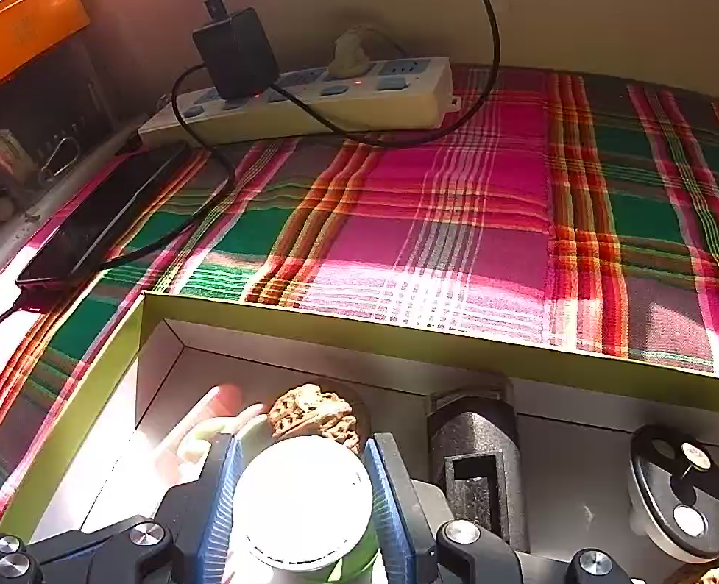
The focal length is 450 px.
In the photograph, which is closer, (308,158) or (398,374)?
(398,374)

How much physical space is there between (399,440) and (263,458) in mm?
48

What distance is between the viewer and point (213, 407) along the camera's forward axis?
0.452 ft

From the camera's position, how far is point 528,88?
29.8cm

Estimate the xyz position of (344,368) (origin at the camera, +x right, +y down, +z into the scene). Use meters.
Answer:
(-0.005, 0.025, 0.147)

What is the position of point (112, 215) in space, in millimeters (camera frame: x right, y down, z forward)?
(-162, -54, 266)

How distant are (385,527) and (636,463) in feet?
0.22

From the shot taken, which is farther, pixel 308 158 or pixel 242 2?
pixel 242 2

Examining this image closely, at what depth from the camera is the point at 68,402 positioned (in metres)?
0.13

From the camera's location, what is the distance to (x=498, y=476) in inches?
3.97

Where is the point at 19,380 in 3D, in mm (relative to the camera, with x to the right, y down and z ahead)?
(-188, 46, 196)

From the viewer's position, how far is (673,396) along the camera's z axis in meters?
0.10

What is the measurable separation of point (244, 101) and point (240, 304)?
23.5cm

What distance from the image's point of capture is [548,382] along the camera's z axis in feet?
0.38

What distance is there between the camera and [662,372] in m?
0.10

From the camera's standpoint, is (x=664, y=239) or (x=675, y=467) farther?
(x=664, y=239)

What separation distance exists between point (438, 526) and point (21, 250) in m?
0.39

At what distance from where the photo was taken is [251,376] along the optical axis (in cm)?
16.3

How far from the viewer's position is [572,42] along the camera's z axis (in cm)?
29.5

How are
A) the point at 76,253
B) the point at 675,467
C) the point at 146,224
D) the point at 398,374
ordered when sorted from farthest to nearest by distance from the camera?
the point at 146,224
the point at 76,253
the point at 398,374
the point at 675,467

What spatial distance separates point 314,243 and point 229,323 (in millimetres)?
74

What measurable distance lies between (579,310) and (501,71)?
25.2cm

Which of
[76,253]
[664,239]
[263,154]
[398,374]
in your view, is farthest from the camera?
[263,154]
